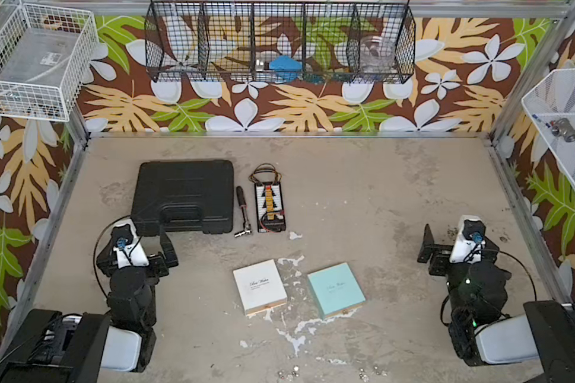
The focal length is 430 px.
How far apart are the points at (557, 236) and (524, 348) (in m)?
0.57
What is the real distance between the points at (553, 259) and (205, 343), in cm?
83.7
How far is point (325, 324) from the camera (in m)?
0.89
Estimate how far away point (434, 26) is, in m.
1.01
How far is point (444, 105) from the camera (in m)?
1.19
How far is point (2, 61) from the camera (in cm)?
85.0
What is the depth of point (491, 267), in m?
0.72
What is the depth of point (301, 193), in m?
1.10
